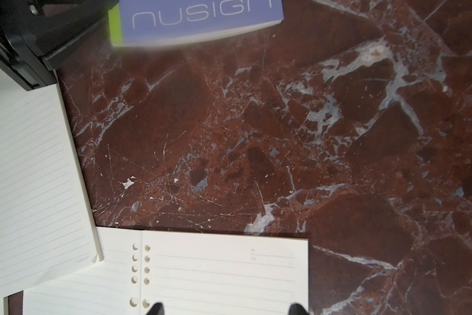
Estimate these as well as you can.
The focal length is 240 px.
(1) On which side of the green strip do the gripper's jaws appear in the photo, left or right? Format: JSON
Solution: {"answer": "right"}
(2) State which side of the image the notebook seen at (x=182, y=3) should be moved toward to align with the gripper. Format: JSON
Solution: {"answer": "right"}
